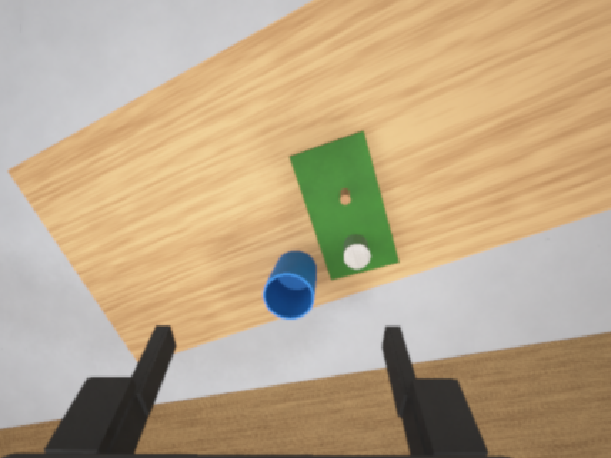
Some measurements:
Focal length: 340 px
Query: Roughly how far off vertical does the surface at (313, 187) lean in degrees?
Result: 90 deg
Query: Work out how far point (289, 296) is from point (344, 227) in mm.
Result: 88 mm
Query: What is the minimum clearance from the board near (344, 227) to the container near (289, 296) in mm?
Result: 11 mm
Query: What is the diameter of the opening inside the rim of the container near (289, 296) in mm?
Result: 42 mm
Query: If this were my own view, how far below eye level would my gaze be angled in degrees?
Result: 72 deg
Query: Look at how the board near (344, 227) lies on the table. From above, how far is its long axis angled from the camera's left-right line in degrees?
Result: 71 deg
